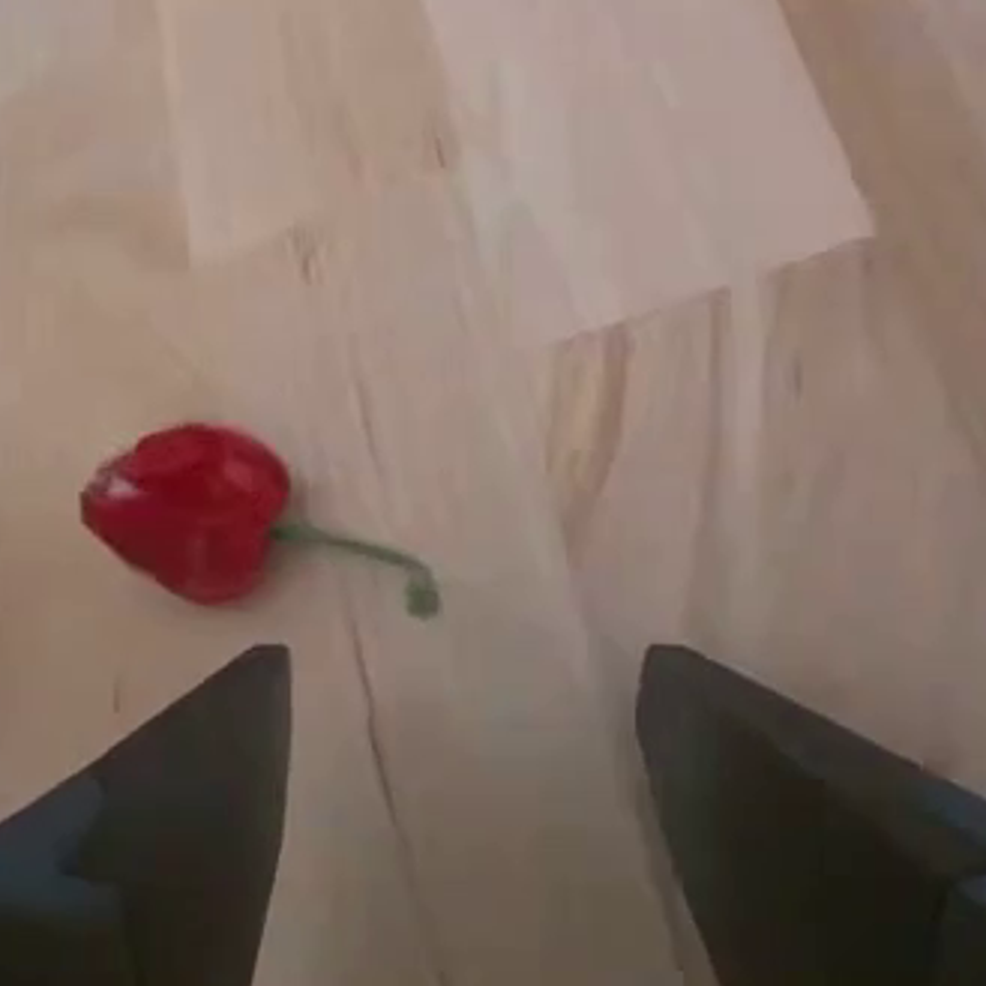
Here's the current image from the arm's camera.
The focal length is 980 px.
whats the distance to the green stem from the gripper fingers
3.7 centimetres
How far do the arm's fingertips sit from the small red pepper-like toy?
4.2 centimetres
